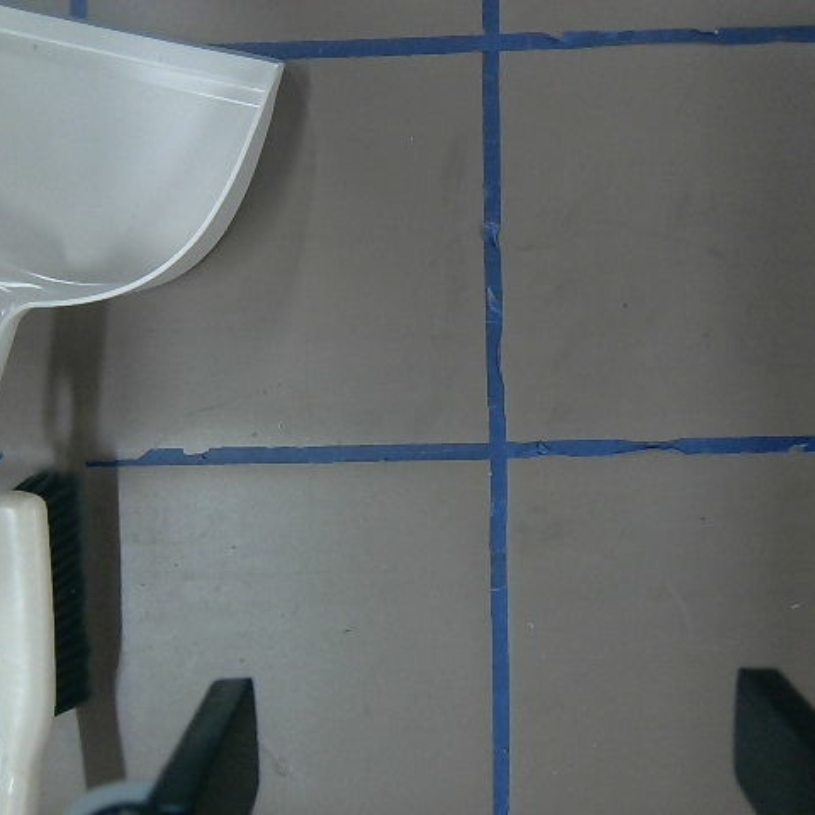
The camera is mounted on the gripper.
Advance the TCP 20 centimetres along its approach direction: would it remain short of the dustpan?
Yes.
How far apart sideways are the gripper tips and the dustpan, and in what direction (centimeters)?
Left: 22.4 centimetres.
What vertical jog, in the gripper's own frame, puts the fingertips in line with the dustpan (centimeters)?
Up: 16.9 centimetres.
